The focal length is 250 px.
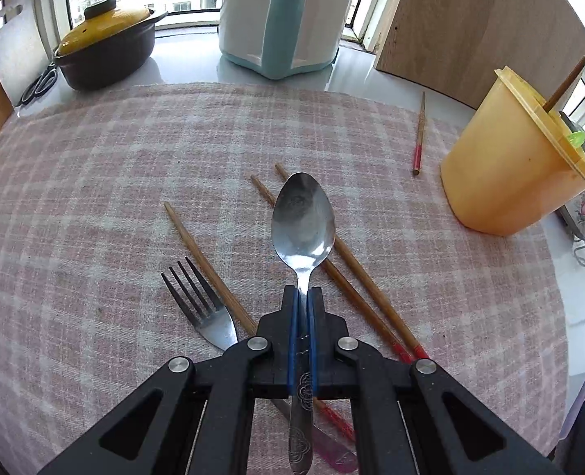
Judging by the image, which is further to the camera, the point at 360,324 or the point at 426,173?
the point at 426,173

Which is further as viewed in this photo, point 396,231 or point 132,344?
point 396,231

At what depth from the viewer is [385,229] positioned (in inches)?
7.59

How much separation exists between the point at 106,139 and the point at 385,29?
420mm

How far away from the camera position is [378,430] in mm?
44

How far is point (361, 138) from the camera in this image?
23.5cm

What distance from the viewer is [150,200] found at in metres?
0.169

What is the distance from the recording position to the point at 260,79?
0.842 ft

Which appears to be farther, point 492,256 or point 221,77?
point 221,77

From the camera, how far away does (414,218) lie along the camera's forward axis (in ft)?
0.668

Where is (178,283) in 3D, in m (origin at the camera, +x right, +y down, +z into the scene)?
(-0.073, 0.030, 0.149)

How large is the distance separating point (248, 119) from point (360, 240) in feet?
0.501

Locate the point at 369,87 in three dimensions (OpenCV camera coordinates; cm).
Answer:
(10.6, -20.7, 29.4)

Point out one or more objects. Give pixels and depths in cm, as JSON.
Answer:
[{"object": "yellow bin", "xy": [509, 168], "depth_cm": 13.8}, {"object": "pink checked cloth", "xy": [95, 184], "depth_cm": 16.6}, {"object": "fork", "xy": [202, 299], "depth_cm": 14.6}, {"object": "chopsticks", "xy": [353, 294], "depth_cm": 16.2}, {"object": "metal spoon", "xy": [303, 234], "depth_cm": 14.3}]

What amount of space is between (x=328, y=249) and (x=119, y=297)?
0.140m

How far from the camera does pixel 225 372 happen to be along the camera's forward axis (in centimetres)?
6.5

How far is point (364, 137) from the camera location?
236mm

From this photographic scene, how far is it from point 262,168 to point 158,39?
1.261 ft
